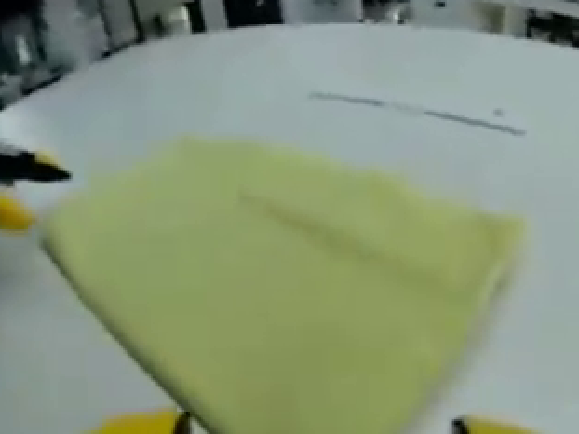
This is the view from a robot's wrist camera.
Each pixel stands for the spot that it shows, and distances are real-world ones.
Point x=324, y=19 lies at a distance from point x=244, y=241 of about three hundred centimetres.
Looking through the camera, point x=354, y=228 is about twenty-four centimetres away.
From the viewpoint of this photo, point x=0, y=401 is eighteen centimetres away.
Given point x=324, y=19 and point x=146, y=123, the farther one from the lens is point x=324, y=19.
When point x=244, y=241 and point x=302, y=174 are compared by camera distance, the farther is point x=302, y=174.
The camera is separated from point x=326, y=183 by twenty-nine centimetres.
